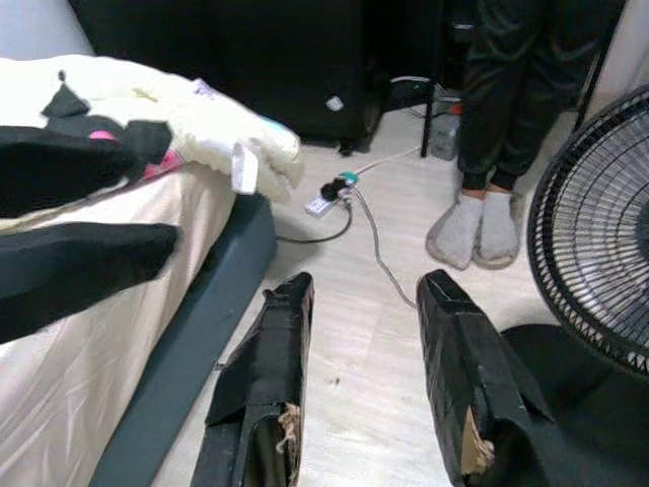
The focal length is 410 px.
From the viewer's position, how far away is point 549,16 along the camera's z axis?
2.419ft

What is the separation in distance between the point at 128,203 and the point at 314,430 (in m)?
0.504

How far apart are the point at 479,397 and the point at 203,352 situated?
0.782 meters

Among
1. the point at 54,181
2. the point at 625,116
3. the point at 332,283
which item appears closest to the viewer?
the point at 54,181

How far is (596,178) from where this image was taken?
0.443 m

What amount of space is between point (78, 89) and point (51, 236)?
0.546 m

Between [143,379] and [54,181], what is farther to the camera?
[143,379]

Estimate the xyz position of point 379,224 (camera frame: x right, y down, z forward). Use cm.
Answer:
(14.1, -3.9, 107.1)

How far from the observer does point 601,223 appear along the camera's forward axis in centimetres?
45.4

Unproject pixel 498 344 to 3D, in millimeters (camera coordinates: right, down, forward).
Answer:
(31, 19, 72)

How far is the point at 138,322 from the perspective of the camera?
1.845 feet

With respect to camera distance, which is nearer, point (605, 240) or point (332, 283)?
point (605, 240)

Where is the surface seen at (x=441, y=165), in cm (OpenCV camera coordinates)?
(33.9, -21.6, 120.0)

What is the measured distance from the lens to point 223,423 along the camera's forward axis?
0.205 feet

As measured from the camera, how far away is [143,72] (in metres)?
0.562

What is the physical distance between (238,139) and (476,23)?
1.763 ft

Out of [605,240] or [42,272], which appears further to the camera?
[605,240]

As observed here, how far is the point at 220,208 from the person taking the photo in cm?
73.1

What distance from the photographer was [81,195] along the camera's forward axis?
0.149 metres

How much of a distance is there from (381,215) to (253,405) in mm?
1046

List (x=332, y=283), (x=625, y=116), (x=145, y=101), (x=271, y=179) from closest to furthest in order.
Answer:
(x=625, y=116) < (x=145, y=101) < (x=271, y=179) < (x=332, y=283)

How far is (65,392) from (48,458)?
0.073 meters

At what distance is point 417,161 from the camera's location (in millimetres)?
1226
